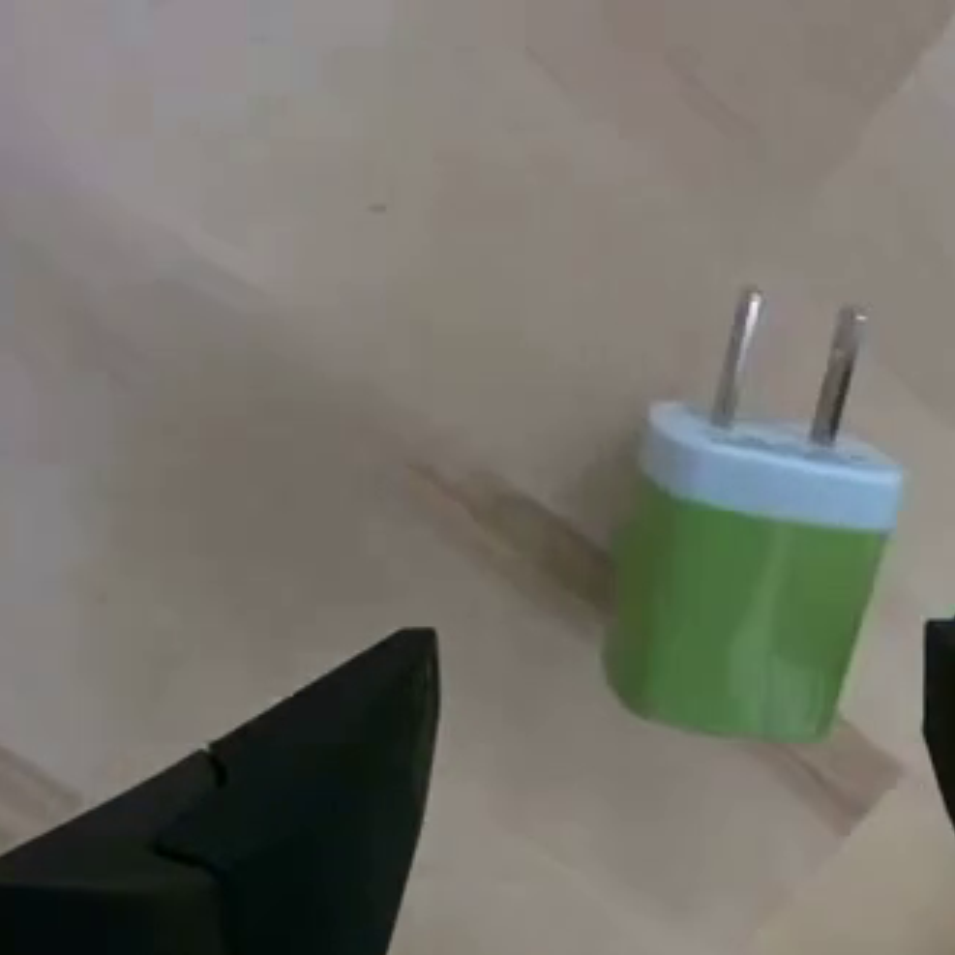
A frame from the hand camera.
fingertip advance needed to reach the green charger block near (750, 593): 1.2 centimetres
fingers-to-green charger block vertical offset, tool frame: 0.5 centimetres up
the green charger block lateral position vs fingertips: 0.6 centimetres right
